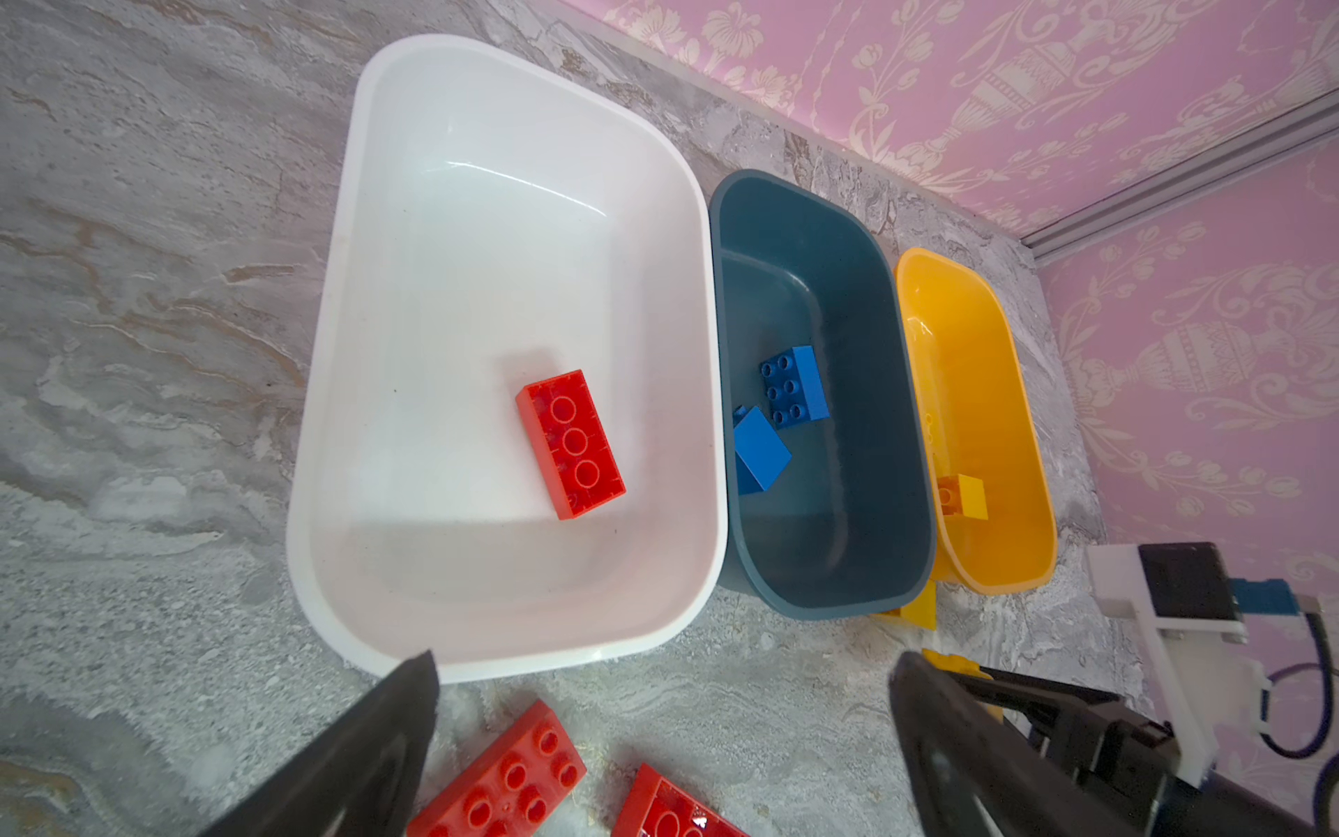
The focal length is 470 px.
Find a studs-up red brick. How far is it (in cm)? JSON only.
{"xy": [555, 405], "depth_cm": 23.8}
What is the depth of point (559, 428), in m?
0.235
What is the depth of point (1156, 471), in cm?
59.7
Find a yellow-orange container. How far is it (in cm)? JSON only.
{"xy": [997, 556], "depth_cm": 39.2}
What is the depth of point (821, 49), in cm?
40.1
